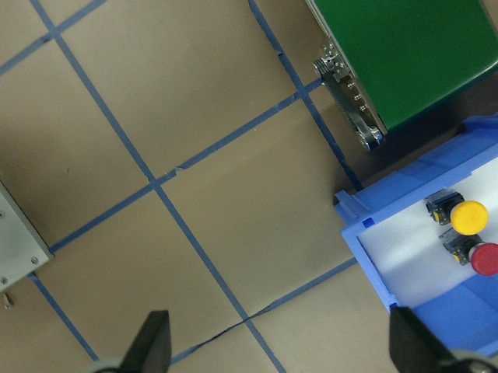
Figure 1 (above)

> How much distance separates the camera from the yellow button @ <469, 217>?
38.8 cm
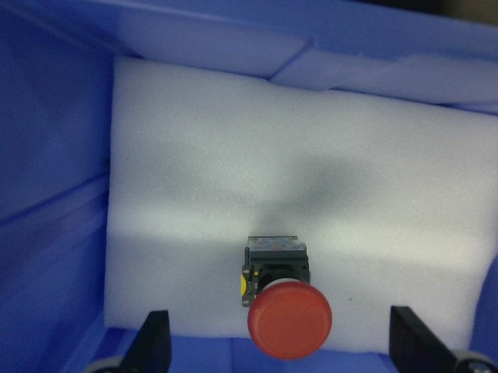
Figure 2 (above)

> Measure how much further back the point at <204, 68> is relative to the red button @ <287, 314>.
4.3 cm
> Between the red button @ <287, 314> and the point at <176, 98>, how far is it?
13.4 cm
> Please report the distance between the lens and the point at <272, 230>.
23.3 cm
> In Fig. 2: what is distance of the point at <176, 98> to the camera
21.2 cm
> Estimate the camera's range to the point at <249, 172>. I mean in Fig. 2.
22.5 cm
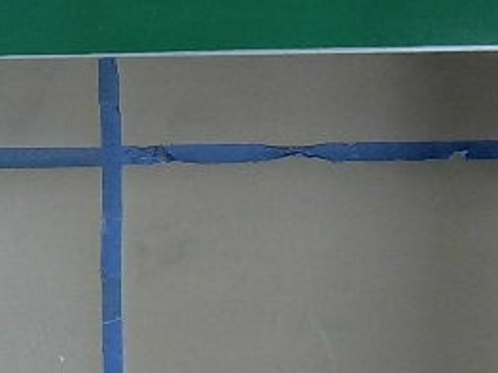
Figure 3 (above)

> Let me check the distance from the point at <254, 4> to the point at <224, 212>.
12.2 cm
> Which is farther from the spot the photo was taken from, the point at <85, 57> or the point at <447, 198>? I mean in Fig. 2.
The point at <447, 198>
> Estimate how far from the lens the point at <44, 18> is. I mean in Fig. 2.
13.0 cm
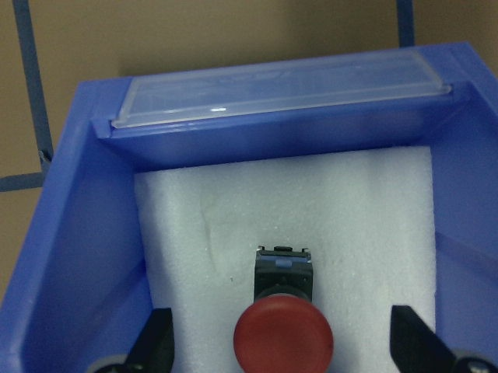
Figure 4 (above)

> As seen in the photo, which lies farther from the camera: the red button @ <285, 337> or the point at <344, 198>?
The point at <344, 198>
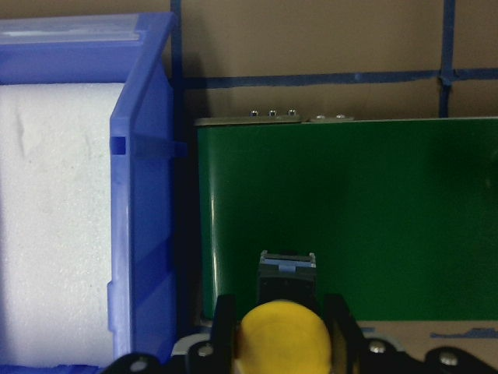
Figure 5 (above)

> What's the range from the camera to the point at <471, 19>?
31.5 cm
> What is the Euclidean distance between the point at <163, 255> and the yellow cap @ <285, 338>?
18.7 cm
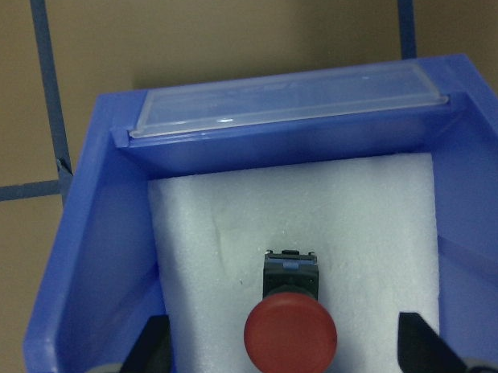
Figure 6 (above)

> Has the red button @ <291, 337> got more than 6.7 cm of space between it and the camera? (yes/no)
Yes
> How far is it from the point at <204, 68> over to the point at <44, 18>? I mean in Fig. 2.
8.8 cm
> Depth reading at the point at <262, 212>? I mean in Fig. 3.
45.0 cm
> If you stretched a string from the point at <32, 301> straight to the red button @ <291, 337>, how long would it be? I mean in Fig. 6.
20.8 cm
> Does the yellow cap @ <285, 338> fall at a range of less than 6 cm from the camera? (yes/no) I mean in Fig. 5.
No
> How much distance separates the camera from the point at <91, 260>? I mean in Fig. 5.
32.3 cm
